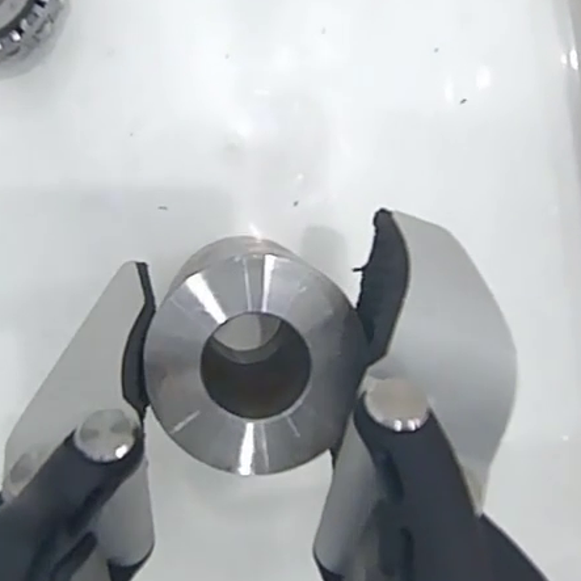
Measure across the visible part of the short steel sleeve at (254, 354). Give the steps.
True span: about 3.9 cm
Endpoints: (214, 466), (291, 254)
Span in pixels = sqrt((291 - 214)^2 + (466 - 254)^2) = 226 px
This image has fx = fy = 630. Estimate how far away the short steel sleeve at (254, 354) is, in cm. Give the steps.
Depth = focal length * true span / span in pixels = 630 * 3.9 / 226 = 10.9 cm
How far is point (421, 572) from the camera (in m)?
0.067
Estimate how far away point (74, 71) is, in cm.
14.6
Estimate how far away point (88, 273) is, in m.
0.152
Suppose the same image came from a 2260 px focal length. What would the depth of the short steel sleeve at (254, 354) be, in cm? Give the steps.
Depth = focal length * true span / span in pixels = 2260 * 3.9 / 226 = 39.0 cm
